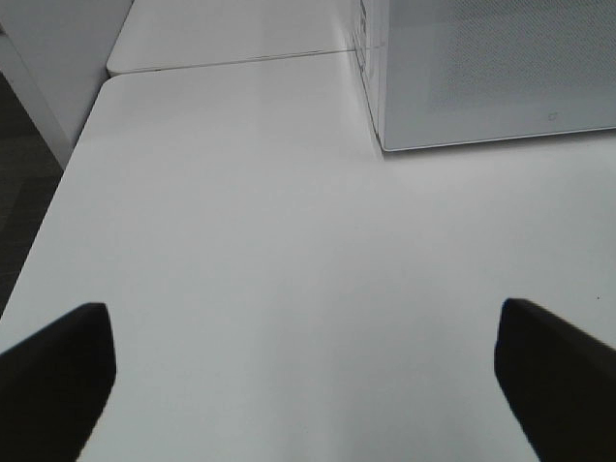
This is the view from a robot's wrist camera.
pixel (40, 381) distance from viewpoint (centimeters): 9.1
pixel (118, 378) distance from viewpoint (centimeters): 38.4
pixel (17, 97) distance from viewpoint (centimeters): 54.1
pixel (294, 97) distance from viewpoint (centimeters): 62.3
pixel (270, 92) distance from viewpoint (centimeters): 63.5
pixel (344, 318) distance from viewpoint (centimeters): 40.2
